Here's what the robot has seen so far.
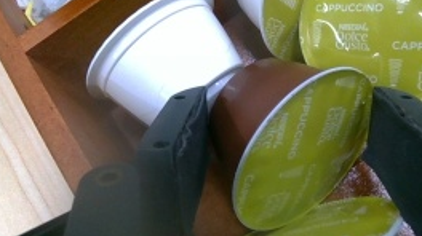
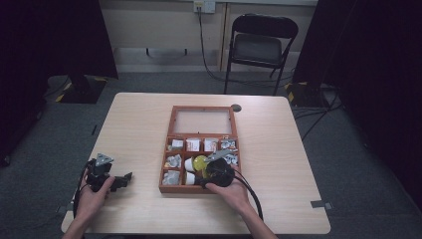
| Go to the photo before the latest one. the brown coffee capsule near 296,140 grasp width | 4 centimeters. |
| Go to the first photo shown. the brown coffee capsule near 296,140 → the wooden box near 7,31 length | 10 centimeters. |
